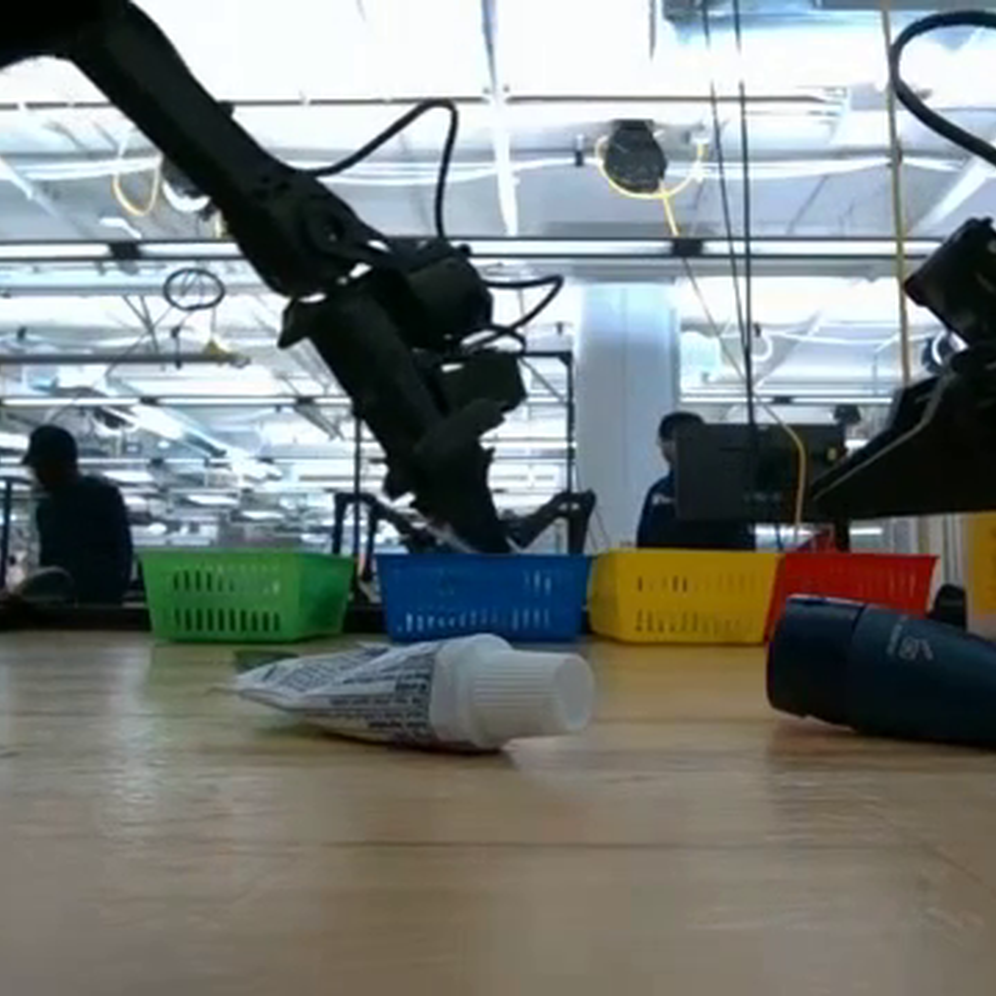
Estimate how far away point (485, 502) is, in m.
0.618
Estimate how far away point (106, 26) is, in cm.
52.8
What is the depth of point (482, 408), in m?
0.549
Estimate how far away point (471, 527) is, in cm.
61.5
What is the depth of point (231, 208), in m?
0.586
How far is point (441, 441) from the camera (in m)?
0.539
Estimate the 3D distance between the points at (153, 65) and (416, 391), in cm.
24.9
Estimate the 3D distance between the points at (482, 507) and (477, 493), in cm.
1.0
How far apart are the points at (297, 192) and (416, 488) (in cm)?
21.1
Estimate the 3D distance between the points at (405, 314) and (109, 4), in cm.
24.8
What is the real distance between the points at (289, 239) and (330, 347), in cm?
7.4
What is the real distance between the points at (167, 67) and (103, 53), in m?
0.035
